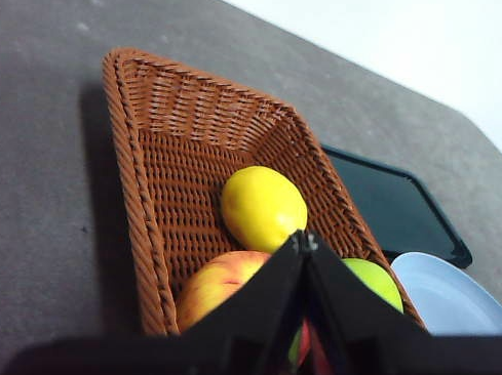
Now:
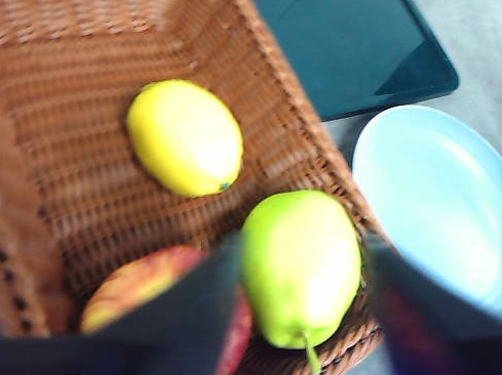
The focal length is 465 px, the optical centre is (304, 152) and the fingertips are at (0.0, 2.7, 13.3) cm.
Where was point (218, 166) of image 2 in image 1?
[291, 223]
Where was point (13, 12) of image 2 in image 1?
[156, 109]
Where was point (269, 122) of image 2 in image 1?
[324, 221]
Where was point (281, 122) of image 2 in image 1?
[335, 222]
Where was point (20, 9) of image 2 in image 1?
[160, 108]
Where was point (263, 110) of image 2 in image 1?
[320, 213]
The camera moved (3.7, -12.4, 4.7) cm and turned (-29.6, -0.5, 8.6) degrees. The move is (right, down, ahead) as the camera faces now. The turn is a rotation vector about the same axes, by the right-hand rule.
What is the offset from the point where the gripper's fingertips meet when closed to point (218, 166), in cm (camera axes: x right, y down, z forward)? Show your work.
Match in image 1: (291, 223)
Lens distortion: small
With the camera's turn undone = (291, 223) rotated by (29.6, 0.5, -8.6) degrees = (287, -24)
Parallax in y = -24 − 166 = -190 px
Pixels from centre = -24 − 152 = -176 px
Depth = (focal length × move down − pixels from centre × move ahead) / parallax = (465 × (-12.4) − (-176) × 4.7) / (-190) = (-5766 − (-827.2)) / (-190) = -4938.8 / (-190) = 26.0 cm
Right of the camera = (x − centre x) × depth / focal length = (218 − 304) × 26.0 / 465 = -4.8 cm
Down from the camera = (y − centre y) × depth / focal length = (166 − 152) × 26.0 / 465 = 0.8 cm
From the fingertips = (right, down, depth) − fingertips = (-4.8, 0.8, 26.0) − (0.0, 2.7, 13.3) = (-4.8, -1.9, 12.7) cm
Would closing now pinch that exact spot? no
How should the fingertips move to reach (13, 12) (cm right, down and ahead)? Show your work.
Match in image 1: (156, 109)
Lens distortion: small
With the camera's turn undone = (156, 109) rotated by (29.6, 0.5, -8.6) degrees = (106, -140)
Parallax in y = -140 − 12 = -152 px
Pixels from centre = -140 − 152 = -292 px
Depth = (focal length × move down − pixels from centre × move ahead) / parallax = (465 × (-12.4) − (-292) × 4.7) / (-152) = (-5766 − (-1372.4)) / (-152) = -4393.6 / (-152) = 28.9 cm
Right of the camera ≈ -17.9 cm
Down from the camera ≈ -8.6 cm
From the fingertips = (right, down, depth) − fingertips = (-17.9, -8.6, 28.9) − (0.0, 2.7, 13.3) = (-17.9, -11.3, 15.6) cm
Would closing now pinch that exact spot? no
